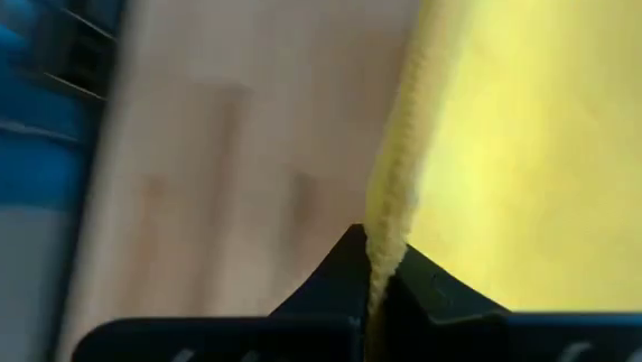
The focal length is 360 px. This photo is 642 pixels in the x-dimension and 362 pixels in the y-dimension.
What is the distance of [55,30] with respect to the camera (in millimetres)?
237

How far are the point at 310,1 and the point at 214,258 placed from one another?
187 millimetres

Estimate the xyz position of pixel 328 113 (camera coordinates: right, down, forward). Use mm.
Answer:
(6, -45, 243)

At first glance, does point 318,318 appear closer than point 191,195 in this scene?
Yes

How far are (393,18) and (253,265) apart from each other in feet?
0.62

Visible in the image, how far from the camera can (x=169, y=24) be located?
0.26 metres

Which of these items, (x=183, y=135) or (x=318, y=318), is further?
(x=183, y=135)

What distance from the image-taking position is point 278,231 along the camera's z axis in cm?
23.9

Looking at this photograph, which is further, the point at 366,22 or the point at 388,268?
the point at 366,22

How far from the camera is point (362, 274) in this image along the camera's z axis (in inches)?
2.91

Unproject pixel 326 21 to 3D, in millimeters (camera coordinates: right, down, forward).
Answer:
(4, -110, 250)

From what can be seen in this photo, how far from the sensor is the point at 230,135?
0.25m

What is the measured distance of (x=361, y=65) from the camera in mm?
244

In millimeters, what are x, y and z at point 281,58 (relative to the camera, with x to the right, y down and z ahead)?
(-27, -84, 251)

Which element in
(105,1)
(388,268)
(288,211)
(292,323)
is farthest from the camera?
(105,1)

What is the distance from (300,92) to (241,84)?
0.04 metres

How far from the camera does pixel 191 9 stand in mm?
263

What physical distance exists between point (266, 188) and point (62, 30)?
16.8 centimetres

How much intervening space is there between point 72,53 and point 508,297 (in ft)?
1.01

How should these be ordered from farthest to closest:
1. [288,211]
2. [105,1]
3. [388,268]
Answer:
[105,1] > [288,211] > [388,268]

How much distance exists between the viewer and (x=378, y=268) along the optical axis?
0.262 ft

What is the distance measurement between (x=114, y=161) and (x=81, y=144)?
2.9cm

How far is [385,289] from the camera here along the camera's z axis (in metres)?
0.08
